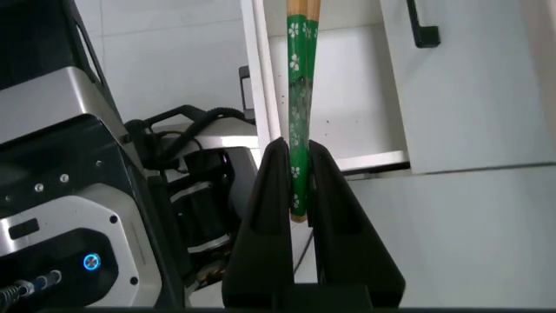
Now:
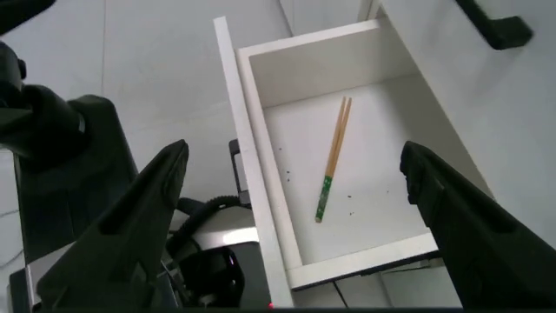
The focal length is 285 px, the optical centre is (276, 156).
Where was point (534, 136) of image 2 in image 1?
[428, 106]
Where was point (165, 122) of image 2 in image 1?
[166, 24]
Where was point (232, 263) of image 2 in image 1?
[225, 161]
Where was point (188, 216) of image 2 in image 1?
[192, 122]
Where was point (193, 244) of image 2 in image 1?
[196, 144]
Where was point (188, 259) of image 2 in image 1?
[191, 154]
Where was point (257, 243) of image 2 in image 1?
[247, 148]
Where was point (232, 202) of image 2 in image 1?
[229, 113]
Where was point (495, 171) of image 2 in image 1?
[410, 123]
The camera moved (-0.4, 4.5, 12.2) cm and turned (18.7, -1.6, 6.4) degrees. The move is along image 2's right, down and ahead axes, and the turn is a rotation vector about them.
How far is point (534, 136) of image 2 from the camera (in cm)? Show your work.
Same point in image 1: (428, 106)
Lens distortion: small
With the camera's turn undone = (428, 106) rotated by (-18.7, 1.6, -6.4) degrees = (435, 182)
Shift in x = 435 - 534 = -99 px
Pixels from centre = 435 - 276 = 159 px
Depth = (focal length * move right - pixels from centre * move ahead) / shift = (285 * (-0.4) - 159 * 12.2) / (-99) = (-114 - 1939.8) / (-99) = -2053.8 / (-99) = 20.7 cm
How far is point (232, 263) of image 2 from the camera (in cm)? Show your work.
Same point in image 1: (225, 161)
Lens distortion: small
With the camera's turn undone = (225, 161) rotated by (-18.7, 1.6, -6.4) degrees = (237, 263)
Shift in x = 237 - 232 = 5 px, too small to triangulate
Depth ~ 57.5 cm
